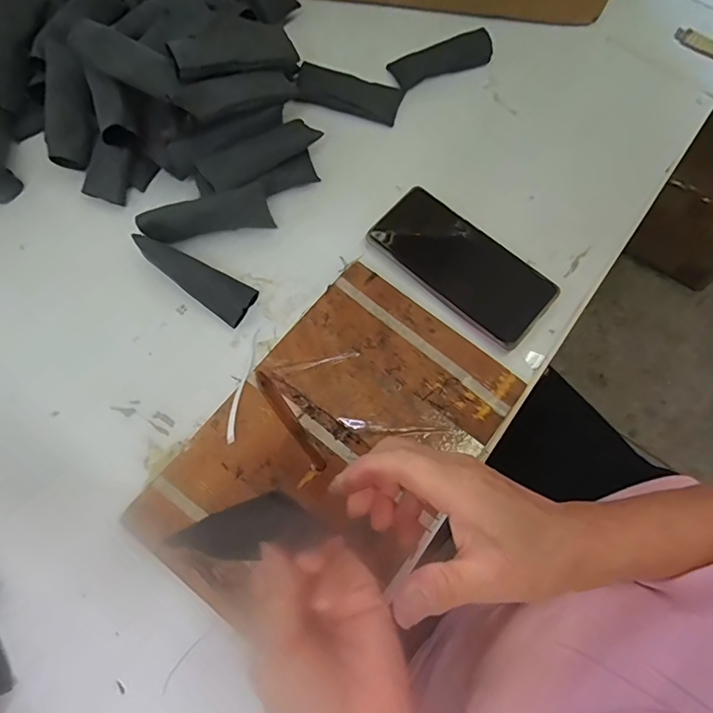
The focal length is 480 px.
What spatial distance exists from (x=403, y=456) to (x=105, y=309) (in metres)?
0.303

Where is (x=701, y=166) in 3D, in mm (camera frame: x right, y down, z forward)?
(693, -382, 974)

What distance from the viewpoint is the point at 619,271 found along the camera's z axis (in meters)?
1.291

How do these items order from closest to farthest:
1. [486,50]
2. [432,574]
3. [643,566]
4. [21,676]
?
1. [432,574]
2. [643,566]
3. [21,676]
4. [486,50]

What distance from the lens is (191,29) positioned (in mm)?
421

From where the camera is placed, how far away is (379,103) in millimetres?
480

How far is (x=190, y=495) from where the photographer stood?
352 millimetres

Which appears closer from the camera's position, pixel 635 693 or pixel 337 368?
pixel 635 693

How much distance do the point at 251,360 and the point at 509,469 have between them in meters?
0.353

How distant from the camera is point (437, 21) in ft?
1.702

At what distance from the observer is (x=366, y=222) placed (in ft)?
1.451

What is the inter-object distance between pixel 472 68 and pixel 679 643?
1.682 ft

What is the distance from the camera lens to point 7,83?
439mm

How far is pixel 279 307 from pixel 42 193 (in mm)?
247

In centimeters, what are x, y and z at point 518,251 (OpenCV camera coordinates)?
(14.3, -9.3, 42.8)

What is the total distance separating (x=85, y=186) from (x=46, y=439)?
227 mm

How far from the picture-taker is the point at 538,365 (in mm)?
407

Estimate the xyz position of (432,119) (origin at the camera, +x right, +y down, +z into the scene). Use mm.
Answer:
(77, -238, 486)

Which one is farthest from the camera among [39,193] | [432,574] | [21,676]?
[39,193]

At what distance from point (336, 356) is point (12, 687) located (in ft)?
1.024

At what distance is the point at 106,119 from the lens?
0.407 m

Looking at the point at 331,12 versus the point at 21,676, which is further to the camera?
the point at 331,12

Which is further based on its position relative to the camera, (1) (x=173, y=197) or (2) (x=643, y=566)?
(1) (x=173, y=197)
